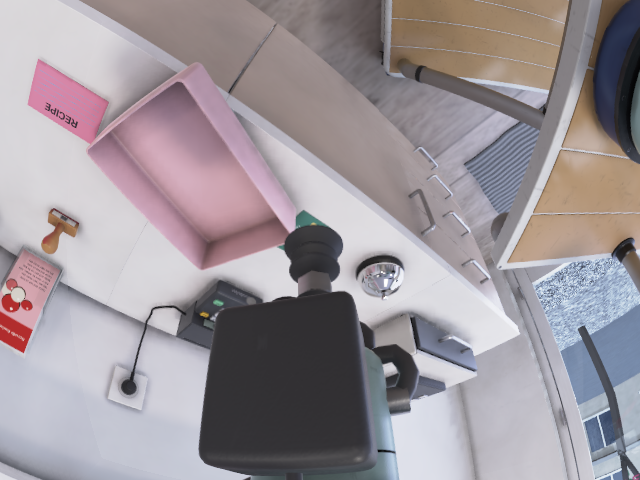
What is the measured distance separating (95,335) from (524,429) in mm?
1894

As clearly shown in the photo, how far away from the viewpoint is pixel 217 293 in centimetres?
53.9

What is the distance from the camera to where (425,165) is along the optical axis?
3.775 ft

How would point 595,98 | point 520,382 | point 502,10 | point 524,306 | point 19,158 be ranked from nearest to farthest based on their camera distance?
point 595,98 < point 19,158 < point 502,10 < point 520,382 < point 524,306

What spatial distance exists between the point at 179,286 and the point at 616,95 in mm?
696

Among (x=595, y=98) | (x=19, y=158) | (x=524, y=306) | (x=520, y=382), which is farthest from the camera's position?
(x=524, y=306)

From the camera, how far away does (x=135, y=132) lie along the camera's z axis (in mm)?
342

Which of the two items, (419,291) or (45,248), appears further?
(419,291)

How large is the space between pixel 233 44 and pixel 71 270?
569mm

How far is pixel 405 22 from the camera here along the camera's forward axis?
0.830 m

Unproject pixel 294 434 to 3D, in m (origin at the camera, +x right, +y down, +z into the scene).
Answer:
(-0.004, 0.032, 0.047)

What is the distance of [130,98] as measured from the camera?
0.312m

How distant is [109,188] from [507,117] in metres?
1.469

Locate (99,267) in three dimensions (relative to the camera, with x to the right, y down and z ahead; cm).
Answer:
(-44.1, 5.5, 54.1)

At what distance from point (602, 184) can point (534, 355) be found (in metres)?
1.684

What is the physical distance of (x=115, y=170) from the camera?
33.5 cm

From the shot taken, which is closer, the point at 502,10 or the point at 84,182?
the point at 84,182

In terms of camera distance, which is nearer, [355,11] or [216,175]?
[216,175]

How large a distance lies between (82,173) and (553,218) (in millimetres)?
639

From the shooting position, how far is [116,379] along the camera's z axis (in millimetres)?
575

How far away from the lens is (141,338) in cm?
65.6

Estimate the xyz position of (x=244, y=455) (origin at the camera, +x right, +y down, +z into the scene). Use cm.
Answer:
(-1.3, 3.6, 4.5)

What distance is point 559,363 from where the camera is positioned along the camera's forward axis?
1.387m
